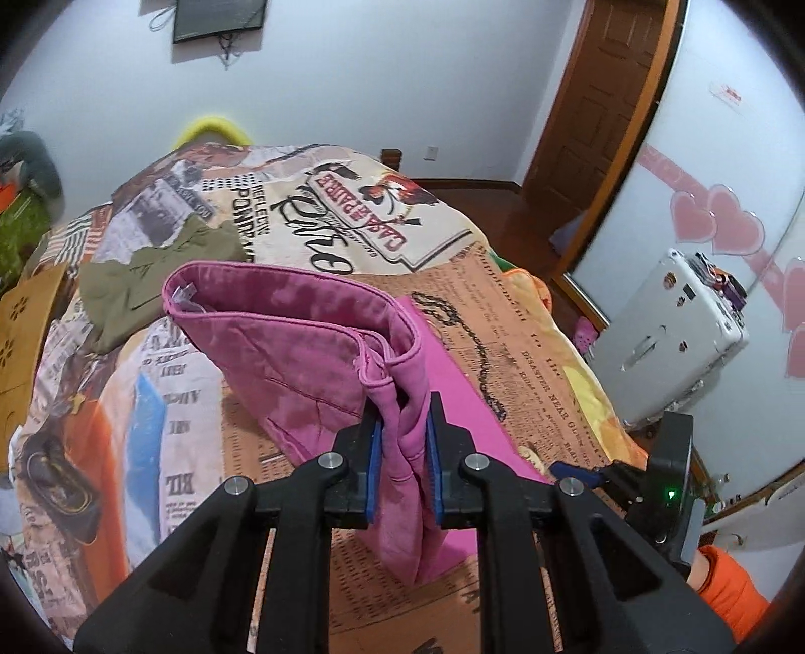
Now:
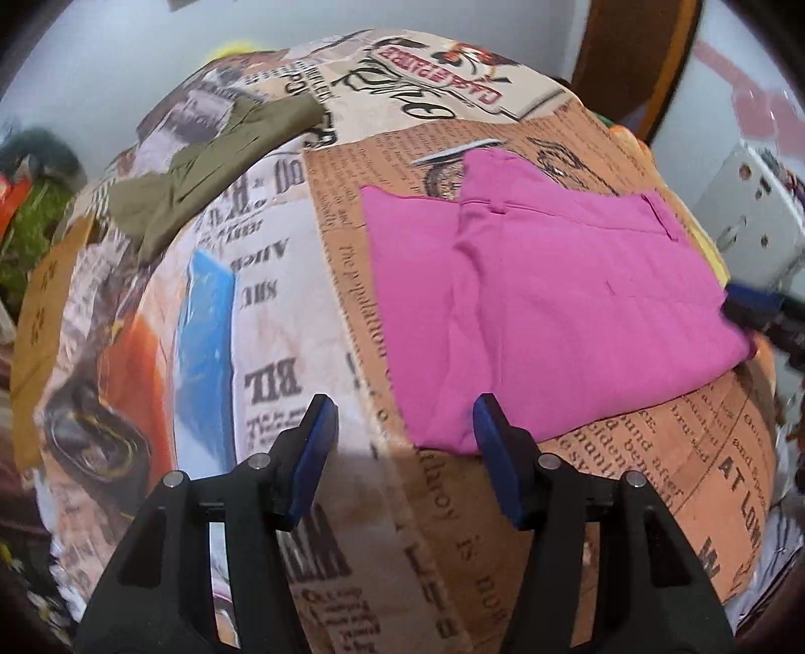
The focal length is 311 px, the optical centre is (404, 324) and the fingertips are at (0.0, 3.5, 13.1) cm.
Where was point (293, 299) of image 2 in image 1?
[197, 436]
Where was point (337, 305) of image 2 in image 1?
[220, 445]
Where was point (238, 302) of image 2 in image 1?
[166, 429]
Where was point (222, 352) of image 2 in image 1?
[154, 459]
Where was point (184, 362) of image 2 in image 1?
[131, 456]
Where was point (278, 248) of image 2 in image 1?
[194, 396]
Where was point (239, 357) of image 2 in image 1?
[164, 465]
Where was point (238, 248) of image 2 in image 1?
[168, 384]
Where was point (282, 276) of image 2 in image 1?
[193, 419]
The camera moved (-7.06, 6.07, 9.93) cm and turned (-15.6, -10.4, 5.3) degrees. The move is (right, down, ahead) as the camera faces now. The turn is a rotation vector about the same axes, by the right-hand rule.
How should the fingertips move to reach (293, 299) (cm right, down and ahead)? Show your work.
Same point in image 1: (197, 436)
Lens distortion: too large to triangulate
Depth by eye ≈ 16.7 cm
Right of the camera ≈ -6.2 cm
Down from the camera ≈ -1.4 cm
Offset = (right, down, depth) - fingertips = (-6.2, -1.4, 16.7) - (0.0, 3.5, 13.1) = (-6.2, -4.9, 3.6) cm
If I closed now, would that point be between the fingertips? no
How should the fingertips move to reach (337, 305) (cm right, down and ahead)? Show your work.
Same point in image 1: (220, 445)
Lens distortion: too large to triangulate
Depth by eye ≈ 16.3 cm
Right of the camera = (x - centre x) × depth / focal length = (337 - 404) × 16.3 / 311 = -3.5 cm
Down from the camera = (y - centre y) × depth / focal length = (305 - 324) × 16.3 / 311 = -1.0 cm
Offset = (right, down, depth) - fingertips = (-3.5, -1.0, 16.3) - (0.0, 3.5, 13.1) = (-3.5, -4.5, 3.2) cm
If I closed now, would that point be between the fingertips? no
